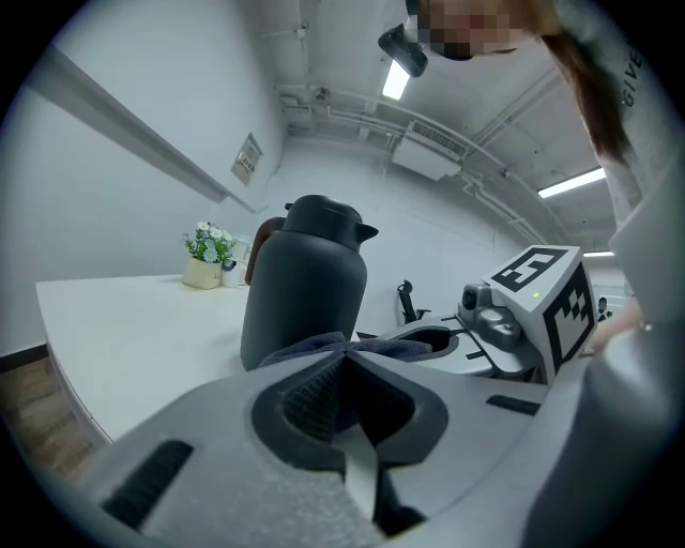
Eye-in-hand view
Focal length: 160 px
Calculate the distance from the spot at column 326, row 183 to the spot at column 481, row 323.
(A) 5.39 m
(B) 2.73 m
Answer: (B)
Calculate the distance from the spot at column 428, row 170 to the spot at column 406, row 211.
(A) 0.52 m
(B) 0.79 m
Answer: (B)
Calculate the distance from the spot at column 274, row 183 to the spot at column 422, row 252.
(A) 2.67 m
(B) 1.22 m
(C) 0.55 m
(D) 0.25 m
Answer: (A)
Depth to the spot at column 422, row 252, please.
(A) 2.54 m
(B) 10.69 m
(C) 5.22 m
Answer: (A)
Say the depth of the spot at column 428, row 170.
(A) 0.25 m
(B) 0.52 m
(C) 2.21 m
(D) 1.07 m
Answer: (C)
